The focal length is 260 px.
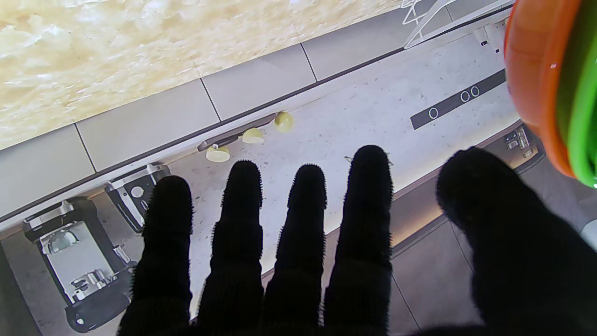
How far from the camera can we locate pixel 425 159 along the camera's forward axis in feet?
2.252

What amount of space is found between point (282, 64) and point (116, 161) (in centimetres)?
37.0

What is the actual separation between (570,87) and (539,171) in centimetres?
100.5

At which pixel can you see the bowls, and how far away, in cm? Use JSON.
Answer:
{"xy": [551, 70], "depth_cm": 10.1}

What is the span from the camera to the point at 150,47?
311mm

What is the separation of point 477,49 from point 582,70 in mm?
843

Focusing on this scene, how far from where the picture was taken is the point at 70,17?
0.700 feet

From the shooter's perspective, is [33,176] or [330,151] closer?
[33,176]

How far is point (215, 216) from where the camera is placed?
508mm

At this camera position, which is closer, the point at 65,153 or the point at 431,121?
the point at 65,153

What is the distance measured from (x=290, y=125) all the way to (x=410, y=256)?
483 millimetres

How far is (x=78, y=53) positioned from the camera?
0.861 feet

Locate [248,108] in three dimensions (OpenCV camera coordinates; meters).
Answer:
(-0.080, -0.118, 0.518)

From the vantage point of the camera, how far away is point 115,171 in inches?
17.20

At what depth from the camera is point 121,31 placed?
260 mm

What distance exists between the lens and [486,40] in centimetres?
75.3

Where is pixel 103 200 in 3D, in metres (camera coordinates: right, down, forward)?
(-0.312, 0.058, 0.430)

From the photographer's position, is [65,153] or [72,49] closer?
[72,49]
